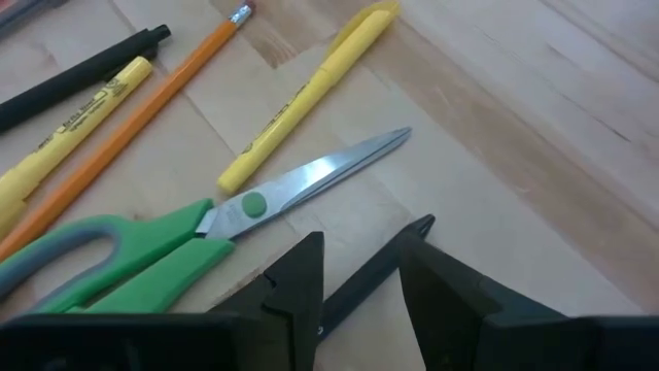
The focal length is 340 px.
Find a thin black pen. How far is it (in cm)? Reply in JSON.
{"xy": [371, 276], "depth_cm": 13.5}
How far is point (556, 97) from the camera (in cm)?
17.3
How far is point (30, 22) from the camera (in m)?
0.19
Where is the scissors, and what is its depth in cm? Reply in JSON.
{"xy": [134, 258], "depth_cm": 12.8}
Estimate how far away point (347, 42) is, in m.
0.17
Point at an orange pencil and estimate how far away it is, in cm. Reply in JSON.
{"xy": [134, 113], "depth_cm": 15.9}
